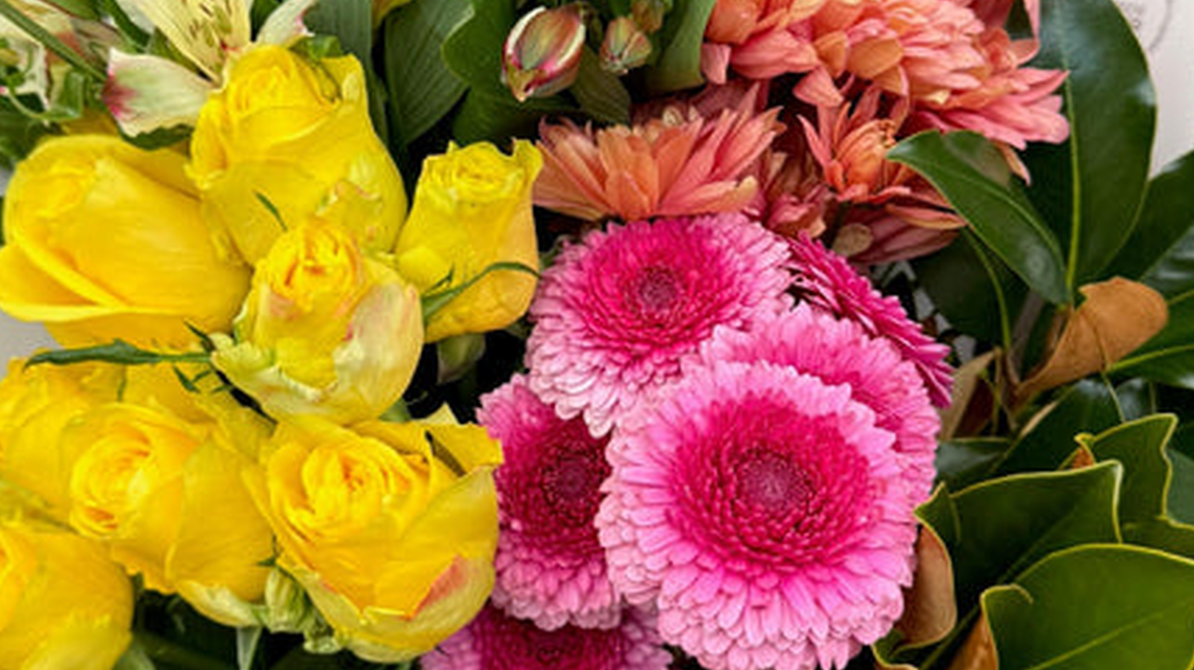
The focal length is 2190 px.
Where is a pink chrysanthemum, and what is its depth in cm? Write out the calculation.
Position in the image: (760, 520)
Edges: (648, 406), (877, 637)
Size in pixels = sqrt((877 - 648)^2 + (637 - 406)^2) = 325 px
Real size: about 9.1 cm
Depth = focal length * real size / size in pixels = 2190 * 9.1 / 325 = 61.3 cm
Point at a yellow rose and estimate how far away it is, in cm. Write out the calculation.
Position in the image: (110, 249)
Edges: (6, 199), (235, 311)
Size in pixels = sqrt((235 - 6)^2 + (311 - 199)^2) = 255 px
Real size: about 7.2 cm
Depth = focal length * real size / size in pixels = 2190 * 7.2 / 255 = 61.8 cm
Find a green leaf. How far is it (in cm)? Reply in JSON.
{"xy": [1097, 135], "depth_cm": 74.2}
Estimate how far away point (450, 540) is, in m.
0.612
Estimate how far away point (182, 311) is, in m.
0.625
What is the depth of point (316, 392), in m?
0.594
